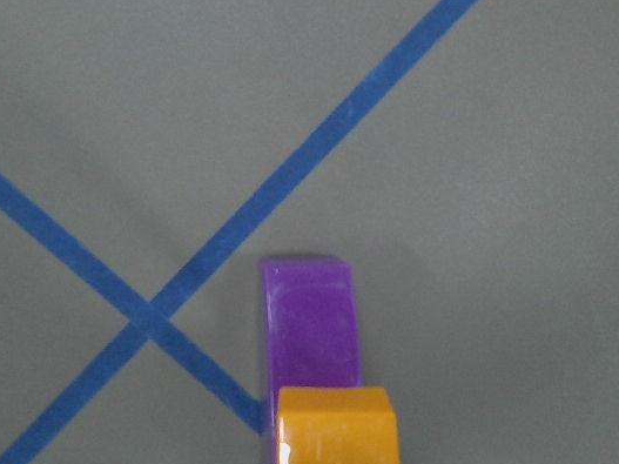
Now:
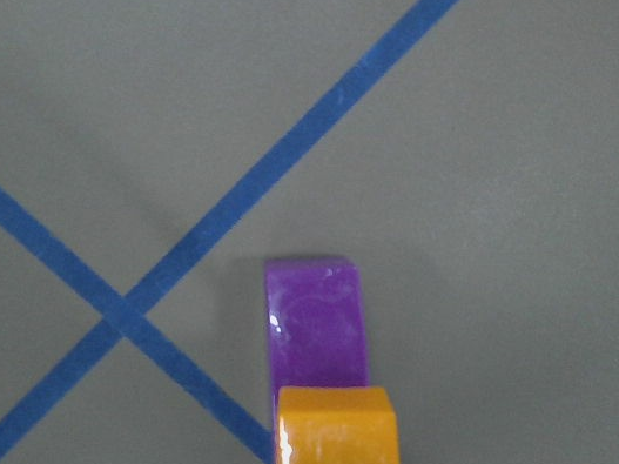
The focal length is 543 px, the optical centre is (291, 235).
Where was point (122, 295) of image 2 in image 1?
[148, 301]
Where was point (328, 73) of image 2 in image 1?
[338, 88]
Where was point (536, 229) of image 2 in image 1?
[537, 232]
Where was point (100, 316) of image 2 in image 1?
[127, 320]
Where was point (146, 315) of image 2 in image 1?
[170, 319]
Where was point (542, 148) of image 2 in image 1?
[542, 155]
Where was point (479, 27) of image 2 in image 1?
[481, 42]
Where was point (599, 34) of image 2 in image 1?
[596, 46]
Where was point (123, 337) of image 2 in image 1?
[149, 340]
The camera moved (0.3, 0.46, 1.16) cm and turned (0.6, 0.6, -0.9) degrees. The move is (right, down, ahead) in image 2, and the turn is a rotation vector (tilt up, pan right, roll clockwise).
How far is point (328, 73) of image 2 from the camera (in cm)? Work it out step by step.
In image 1: (338, 88)
Lens distortion: small
Corrected for the turn = (338, 88) rotated by (-0.6, -0.6, 0.9) degrees = (334, 95)
Shift in y = 95 - 73 = 22 px
Pixels from centre = 95 - 235 = -140 px
Depth = (focal length · move down - pixels from centre · move ahead) / shift = (543 · 0.46 - (-140) · 1.16) / 22 = (249.78 - (-162.4)) / 22 = 412.18 / 22 = 18.7 cm
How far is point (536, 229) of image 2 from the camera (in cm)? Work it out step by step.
In image 1: (537, 232)
Lens distortion: small
Corrected for the turn = (537, 232) rotated by (-0.6, -0.6, 0.9) degrees = (530, 241)
Shift in y = 241 - 229 = 12 px
Pixels from centre = 241 - 235 = 6 px
Depth = (focal length · move down - pixels from centre · move ahead) / shift = (543 · 0.46 - 6 · 1.16) / 12 = (249.78 - 6.96) / 12 = 242.82 / 12 = 20.2 cm
